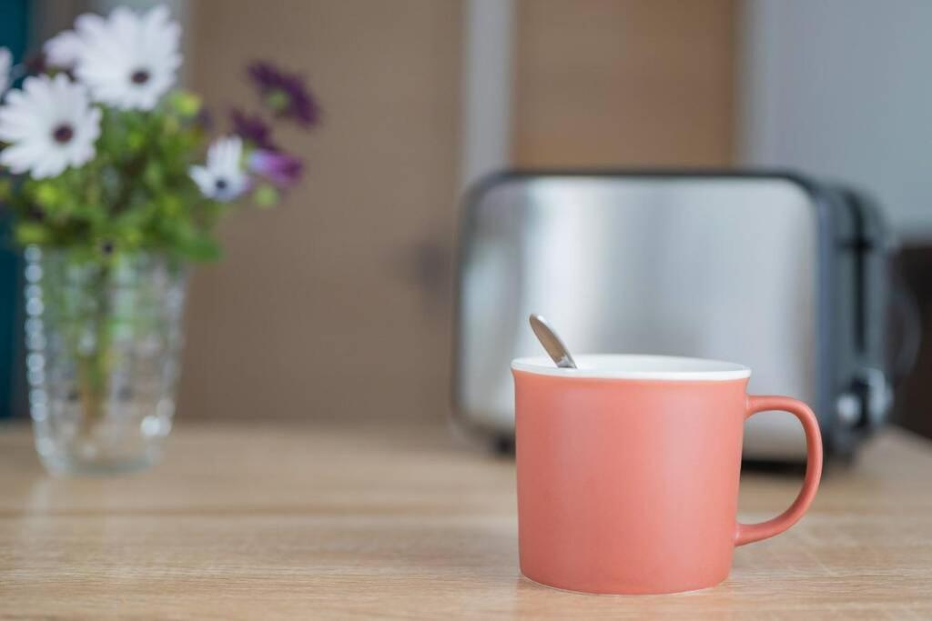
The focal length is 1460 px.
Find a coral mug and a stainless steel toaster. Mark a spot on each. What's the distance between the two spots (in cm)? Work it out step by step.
Coral mug: at (637, 470), depth: about 58.1 cm
Stainless steel toaster: at (682, 290), depth: about 87.3 cm
Offset across the image: about 9.7 cm
Depth offset = 87.3 - 58.1 = 29.2 cm
Distance = sqrt(offset across the image^2 + depth offset^2) = sqrt(9.7^2 + 29.2^2) = 30.8 cm
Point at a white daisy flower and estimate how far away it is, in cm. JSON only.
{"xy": [128, 56], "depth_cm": 79.9}
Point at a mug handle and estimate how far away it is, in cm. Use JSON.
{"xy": [811, 469], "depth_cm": 61.3}
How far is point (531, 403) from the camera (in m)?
0.599
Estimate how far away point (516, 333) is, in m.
0.908
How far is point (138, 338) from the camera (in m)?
0.832
